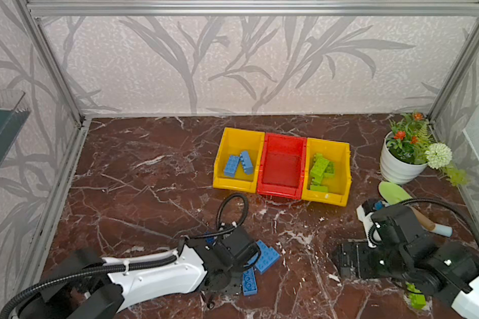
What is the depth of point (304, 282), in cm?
88.8
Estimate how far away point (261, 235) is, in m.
0.96
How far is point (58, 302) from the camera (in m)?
0.46
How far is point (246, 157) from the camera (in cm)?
109.0
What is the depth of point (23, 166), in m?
0.98
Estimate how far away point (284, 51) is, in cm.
109.4
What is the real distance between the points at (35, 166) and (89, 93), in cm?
29.0
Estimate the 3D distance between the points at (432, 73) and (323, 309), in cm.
78.3
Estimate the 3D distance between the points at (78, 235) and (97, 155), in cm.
26.7
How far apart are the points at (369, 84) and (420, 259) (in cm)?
72.3
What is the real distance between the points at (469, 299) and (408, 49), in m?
0.79
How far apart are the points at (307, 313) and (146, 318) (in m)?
0.36
